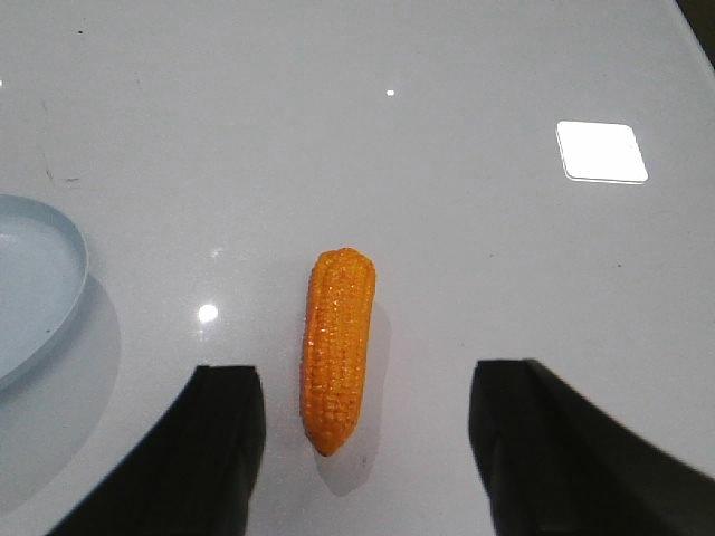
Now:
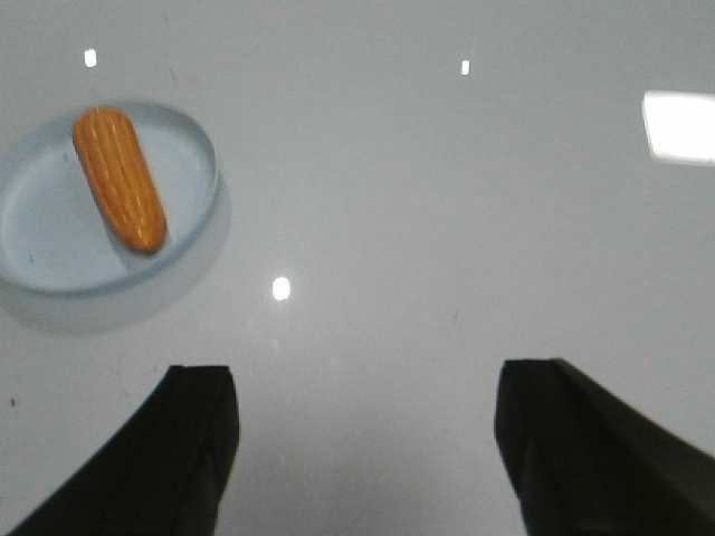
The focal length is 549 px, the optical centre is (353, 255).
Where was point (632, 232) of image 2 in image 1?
[544, 348]
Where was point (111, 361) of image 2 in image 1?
out of view
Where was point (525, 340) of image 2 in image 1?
[437, 486]
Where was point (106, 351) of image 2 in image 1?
out of view
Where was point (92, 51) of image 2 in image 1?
out of view
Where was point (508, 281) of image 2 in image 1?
[419, 414]
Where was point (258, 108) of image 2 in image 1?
[147, 204]
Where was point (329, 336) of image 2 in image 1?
hidden
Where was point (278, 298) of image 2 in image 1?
hidden
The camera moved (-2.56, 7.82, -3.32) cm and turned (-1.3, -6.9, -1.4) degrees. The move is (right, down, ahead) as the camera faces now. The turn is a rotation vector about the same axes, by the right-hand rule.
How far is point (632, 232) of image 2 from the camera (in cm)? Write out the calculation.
Match in image 1: (544, 348)
Lens distortion: small
Without the rotation = (544, 348) rotated by (1.3, 6.9, 1.4) degrees = (618, 345)
Disparity in y = 345 − 232 = 113 px
Pixels from centre = 345 − 255 = 90 px
Depth = (focal length × move down − pixels from centre × move ahead) / disparity = (549 × 7.82 − 90 × (-3.32)) / 113 = (4293.18 − (-298.8)) / 113 = 4591.98 / 113 = 40.6 cm
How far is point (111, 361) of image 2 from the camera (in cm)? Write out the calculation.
Match in image 1: out of view, so can't triangulate
Depth ≈ 36.4 cm
